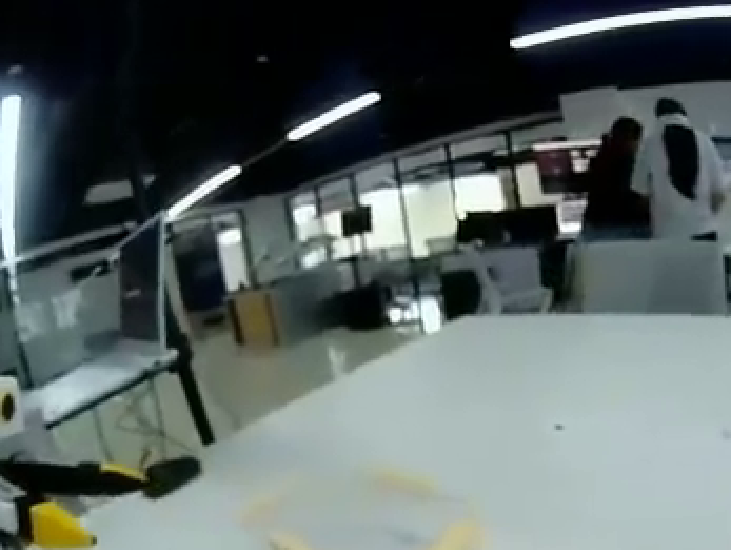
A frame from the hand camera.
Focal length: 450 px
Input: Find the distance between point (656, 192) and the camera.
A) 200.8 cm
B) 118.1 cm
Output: A
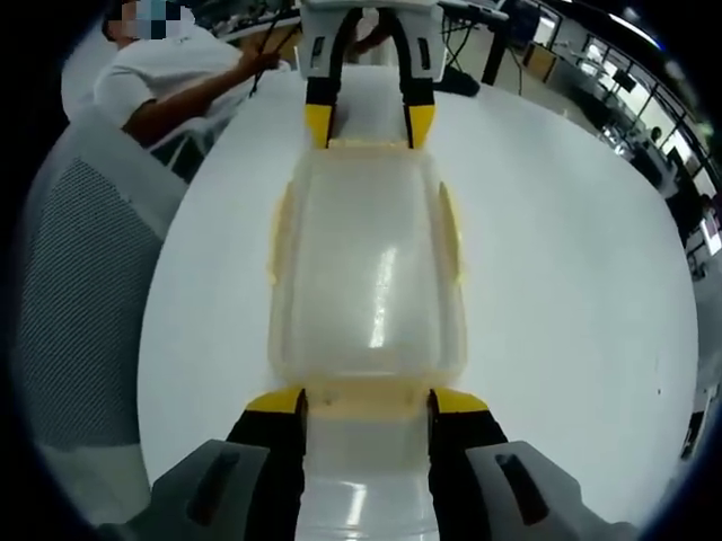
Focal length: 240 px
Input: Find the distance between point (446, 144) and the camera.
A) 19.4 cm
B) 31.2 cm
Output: A
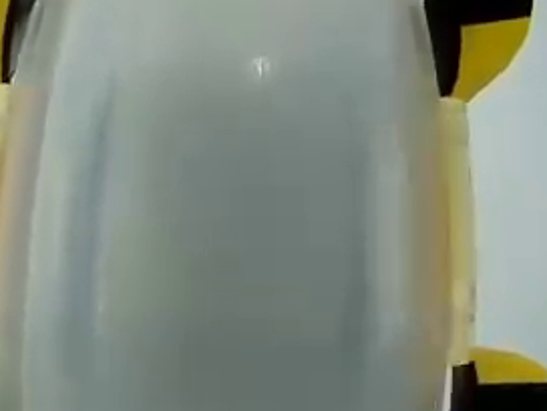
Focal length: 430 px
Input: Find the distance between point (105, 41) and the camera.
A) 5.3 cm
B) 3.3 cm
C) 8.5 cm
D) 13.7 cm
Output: D
